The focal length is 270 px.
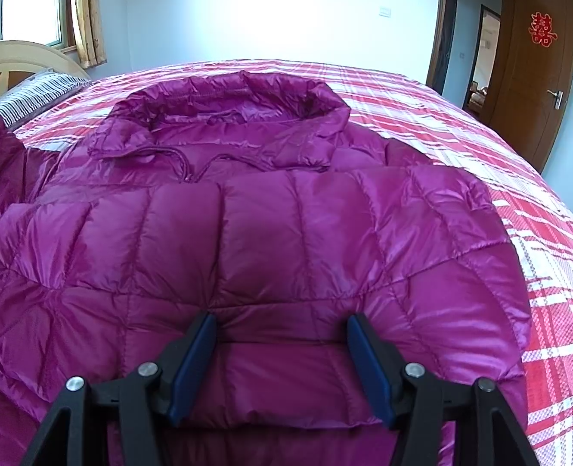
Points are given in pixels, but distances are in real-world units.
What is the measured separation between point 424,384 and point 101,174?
0.247 metres

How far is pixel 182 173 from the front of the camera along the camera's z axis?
0.190 meters

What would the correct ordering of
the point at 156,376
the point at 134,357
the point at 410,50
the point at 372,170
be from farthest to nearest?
the point at 410,50, the point at 372,170, the point at 134,357, the point at 156,376

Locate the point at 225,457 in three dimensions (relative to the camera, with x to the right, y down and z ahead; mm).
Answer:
(-21, 80, 67)

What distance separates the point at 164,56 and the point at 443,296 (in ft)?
7.690

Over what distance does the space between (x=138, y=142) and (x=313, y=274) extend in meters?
0.182

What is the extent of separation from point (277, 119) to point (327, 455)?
27.1 centimetres

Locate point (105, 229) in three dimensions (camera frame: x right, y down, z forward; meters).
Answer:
(-0.106, -0.004, 0.129)

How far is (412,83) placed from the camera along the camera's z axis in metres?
0.743

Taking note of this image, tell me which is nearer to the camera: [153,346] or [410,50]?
[153,346]

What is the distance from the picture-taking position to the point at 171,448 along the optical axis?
0.067 m

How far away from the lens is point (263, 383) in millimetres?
88

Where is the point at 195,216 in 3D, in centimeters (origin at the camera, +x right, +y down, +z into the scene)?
(-4.9, -1.0, 13.7)

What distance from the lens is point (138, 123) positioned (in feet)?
0.713

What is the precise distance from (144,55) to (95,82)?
3.129 ft

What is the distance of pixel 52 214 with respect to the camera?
0.137 m

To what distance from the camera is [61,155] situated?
204 mm

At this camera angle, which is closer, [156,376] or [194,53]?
[156,376]

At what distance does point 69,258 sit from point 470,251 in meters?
0.227

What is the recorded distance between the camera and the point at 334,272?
0.120 metres

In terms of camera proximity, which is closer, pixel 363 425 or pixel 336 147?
pixel 363 425

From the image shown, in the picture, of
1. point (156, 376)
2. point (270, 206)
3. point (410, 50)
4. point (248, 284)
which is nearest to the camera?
point (156, 376)

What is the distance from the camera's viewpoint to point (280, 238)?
0.427 ft
